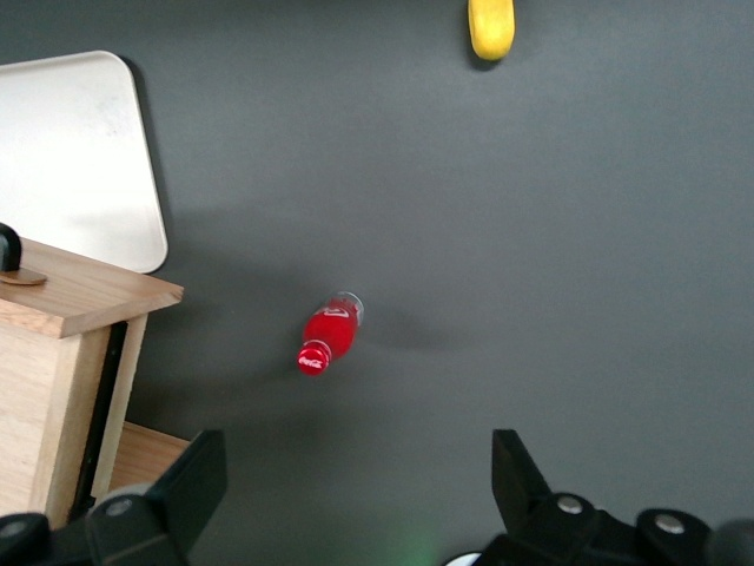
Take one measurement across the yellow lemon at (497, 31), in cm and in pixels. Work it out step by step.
Real span ≈ 4.8 cm
Edge pixels: (469, 31), (515, 31)
Span in pixels = 515 − 469 = 46 px
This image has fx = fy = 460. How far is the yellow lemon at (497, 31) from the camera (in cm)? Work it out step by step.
Depth = focal length × real span / span in pixels = 460 × 4.8 / 46 = 48.0 cm
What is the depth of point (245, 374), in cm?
61.1
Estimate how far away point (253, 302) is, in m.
0.592
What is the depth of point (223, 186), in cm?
56.7
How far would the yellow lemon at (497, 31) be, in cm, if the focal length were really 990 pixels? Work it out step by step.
Depth = focal length × real span / span in pixels = 990 × 4.8 / 46 = 103.3 cm
